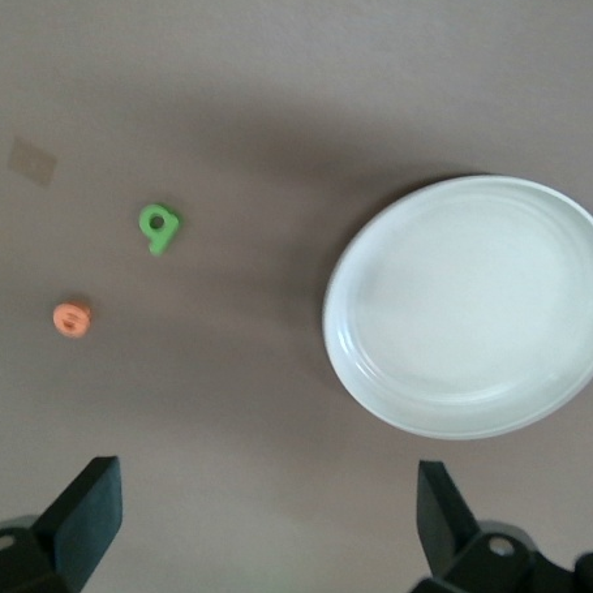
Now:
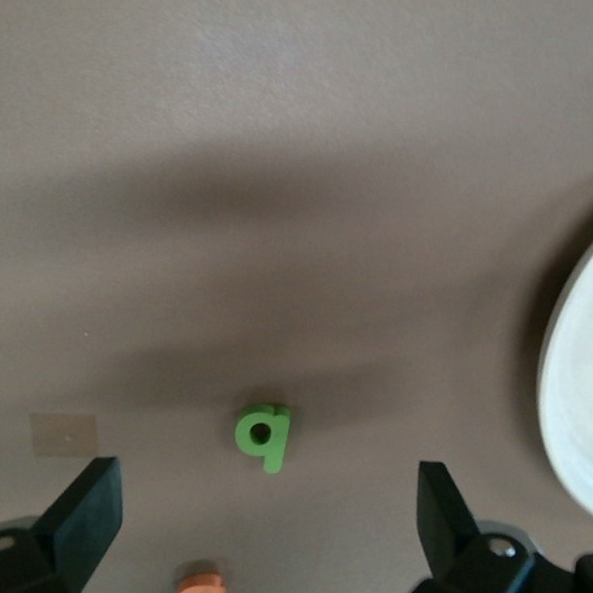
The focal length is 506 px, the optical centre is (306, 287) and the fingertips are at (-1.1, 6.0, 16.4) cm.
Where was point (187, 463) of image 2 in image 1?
[102, 220]
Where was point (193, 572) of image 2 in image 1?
[74, 299]
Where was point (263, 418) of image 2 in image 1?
[163, 213]
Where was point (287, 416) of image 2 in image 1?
[178, 222]
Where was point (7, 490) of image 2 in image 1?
out of view
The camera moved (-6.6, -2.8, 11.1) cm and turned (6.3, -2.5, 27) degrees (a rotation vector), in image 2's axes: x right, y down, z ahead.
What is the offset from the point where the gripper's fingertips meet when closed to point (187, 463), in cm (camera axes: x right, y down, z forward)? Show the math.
Match in image 1: (102, 220)
Lens distortion: small
With the camera's turn undone = (102, 220) rotated by (-6.3, 2.5, -27) degrees = (131, 368)
Disparity in y = 368 - 463 = -95 px
Pixels from centre = 368 - 287 = 81 px
Depth = (focal length * move down - pixels from centre * move ahead) / disparity = (506 * (-2.8) - 81 * 11.1) / (-95) = (-1416.8 - 899.1) / (-95) = -2315.9 / (-95) = 24.4 cm
Right of the camera = (x - centre x) * depth / focal length = (187 - 306) * 24.4 / 506 = -5.7 cm
Down from the camera = (y - centre y) * depth / focal length = (463 - 287) * 24.4 / 506 = 8.5 cm
Offset = (right, down, depth) - fingertips = (-5.7, 8.5, 24.4) - (-1.1, 6.0, 16.4) = (-4.6, 2.5, 8.0) cm
Between the fingers? no
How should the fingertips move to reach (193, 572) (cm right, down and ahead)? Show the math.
Match in image 1: (74, 299)
Lens distortion: small
With the camera's turn undone = (74, 299) rotated by (-6.3, 2.5, -27) degrees = (139, 452)
Disparity in y = 452 - 572 = -120 px
Pixels from centre = 452 - 287 = 165 px
Depth = (focal length * move down - pixels from centre * move ahead) / disparity = (506 * (-2.8) - 165 * 11.1) / (-120) = (-1416.8 - 1831.5) / (-120) = -3248.3 / (-120) = 27.1 cm
Right of the camera: about -6.1 cm
Down from the camera: about 15.5 cm
Offset = (right, down, depth) - fingertips = (-6.1, 15.5, 27.1) - (-1.1, 6.0, 16.4) = (-5.0, 9.5, 10.7) cm
Between the fingers? no
